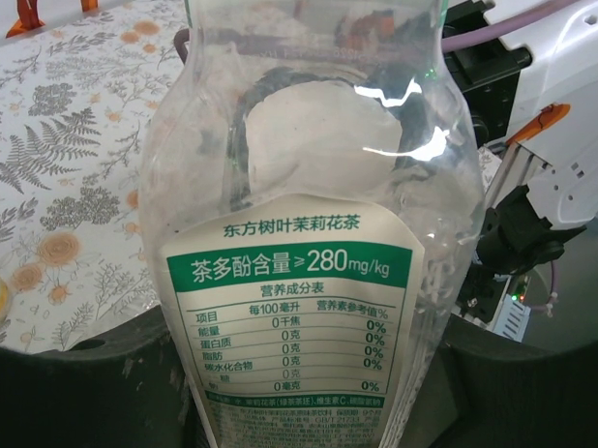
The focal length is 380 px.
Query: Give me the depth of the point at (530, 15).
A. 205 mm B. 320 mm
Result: A.
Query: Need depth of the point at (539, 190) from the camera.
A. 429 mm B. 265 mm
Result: A.
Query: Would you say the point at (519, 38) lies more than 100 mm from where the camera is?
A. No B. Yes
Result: B.
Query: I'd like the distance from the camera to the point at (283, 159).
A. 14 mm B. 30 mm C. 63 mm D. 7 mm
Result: C.
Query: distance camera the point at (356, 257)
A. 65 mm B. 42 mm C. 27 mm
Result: A.
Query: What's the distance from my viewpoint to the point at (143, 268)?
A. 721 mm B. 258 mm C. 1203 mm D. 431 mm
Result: D.
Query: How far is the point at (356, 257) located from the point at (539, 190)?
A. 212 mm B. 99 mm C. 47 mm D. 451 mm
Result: D.
